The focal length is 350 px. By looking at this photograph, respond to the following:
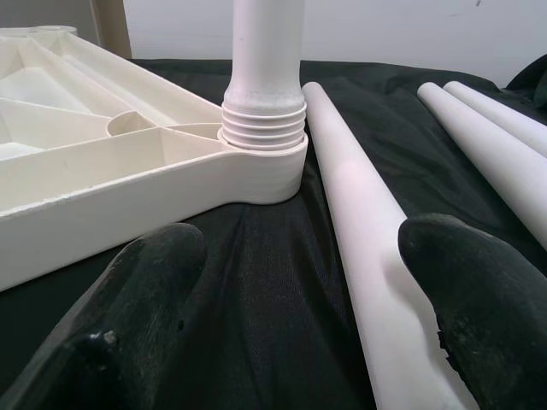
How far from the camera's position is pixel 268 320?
0.132 m

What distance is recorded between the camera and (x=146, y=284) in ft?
0.221

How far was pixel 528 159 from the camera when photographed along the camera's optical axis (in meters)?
0.198

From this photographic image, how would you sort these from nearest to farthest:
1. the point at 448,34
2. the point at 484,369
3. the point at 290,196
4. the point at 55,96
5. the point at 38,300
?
1. the point at 484,369
2. the point at 38,300
3. the point at 290,196
4. the point at 55,96
5. the point at 448,34

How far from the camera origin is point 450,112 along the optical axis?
1.009 ft

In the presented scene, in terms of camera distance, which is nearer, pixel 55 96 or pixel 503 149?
pixel 503 149

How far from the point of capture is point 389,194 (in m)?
0.160

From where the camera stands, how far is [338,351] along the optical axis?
0.122 m

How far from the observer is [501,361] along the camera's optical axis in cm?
6.1

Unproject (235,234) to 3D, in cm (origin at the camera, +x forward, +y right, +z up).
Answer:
(17.8, -2.0, -1.8)

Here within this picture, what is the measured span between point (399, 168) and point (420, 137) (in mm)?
65

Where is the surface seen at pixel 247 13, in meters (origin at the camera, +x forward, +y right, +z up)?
(0.162, -0.013, 0.088)

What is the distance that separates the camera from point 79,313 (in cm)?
5.9

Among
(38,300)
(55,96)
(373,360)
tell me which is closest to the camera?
(373,360)

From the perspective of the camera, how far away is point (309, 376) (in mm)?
113

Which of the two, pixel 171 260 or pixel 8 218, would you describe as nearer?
pixel 171 260

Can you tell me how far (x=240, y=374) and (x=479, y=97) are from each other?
13.63 inches

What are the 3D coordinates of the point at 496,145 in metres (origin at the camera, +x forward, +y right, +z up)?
(0.225, 0.145, 0.036)

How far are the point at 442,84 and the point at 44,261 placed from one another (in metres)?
0.494

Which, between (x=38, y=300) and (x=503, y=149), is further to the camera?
(x=503, y=149)

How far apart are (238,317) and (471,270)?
88 millimetres

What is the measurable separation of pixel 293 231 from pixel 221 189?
0.147ft

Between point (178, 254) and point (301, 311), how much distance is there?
72 millimetres
